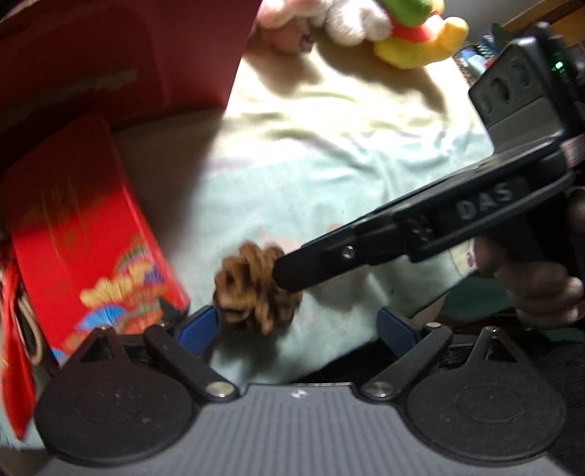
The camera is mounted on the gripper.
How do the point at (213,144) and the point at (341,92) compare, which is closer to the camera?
The point at (213,144).
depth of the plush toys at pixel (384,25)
About 20.8 cm.
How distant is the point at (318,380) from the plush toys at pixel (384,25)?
About 34.5 cm.
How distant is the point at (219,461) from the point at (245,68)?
About 26.0 cm.
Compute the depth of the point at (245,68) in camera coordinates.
About 20.4 cm.
